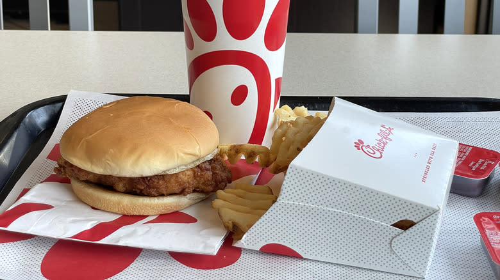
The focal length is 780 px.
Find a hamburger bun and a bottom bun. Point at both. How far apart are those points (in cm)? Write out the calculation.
Hamburger bun: at (139, 151), depth ≈ 49.8 cm
Bottom bun: at (133, 200), depth ≈ 51.0 cm
Difference across the image ≈ 3.3 cm
Depth difference = 51.0 − 49.8 = 1.2 cm
Distance = √(difference across the image² + depth difference²) = √(3.3² + 1.2²) = 3.5 cm
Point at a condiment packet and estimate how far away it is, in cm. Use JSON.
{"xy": [473, 169], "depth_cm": 56.4}
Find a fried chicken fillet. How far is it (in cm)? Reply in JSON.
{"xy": [158, 183], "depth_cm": 51.0}
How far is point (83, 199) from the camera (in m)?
0.523
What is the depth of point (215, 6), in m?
0.558
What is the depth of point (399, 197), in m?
0.454
